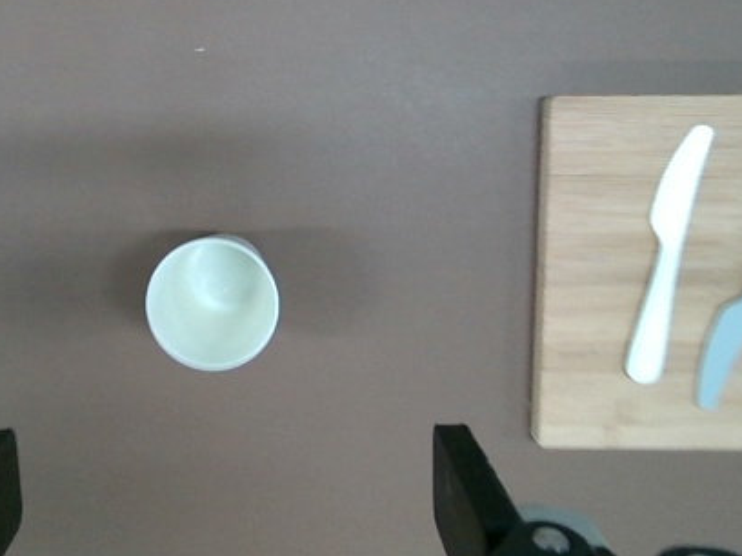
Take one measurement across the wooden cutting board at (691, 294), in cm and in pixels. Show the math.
Real size ≈ 23.6 cm
Endpoints: (691, 97), (691, 447)
Apparent size = 447 − 97 = 350 px
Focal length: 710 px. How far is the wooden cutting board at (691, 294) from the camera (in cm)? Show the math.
Distance = focal length × real size ÷ apparent size = 710 × 23.6 ÷ 350 = 47.9 cm
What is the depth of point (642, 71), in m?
0.46
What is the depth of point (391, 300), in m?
0.48
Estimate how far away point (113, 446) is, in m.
0.50
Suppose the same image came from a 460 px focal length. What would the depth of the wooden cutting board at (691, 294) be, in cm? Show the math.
Distance = focal length × real size ÷ apparent size = 460 × 23.6 ÷ 350 = 31.0 cm
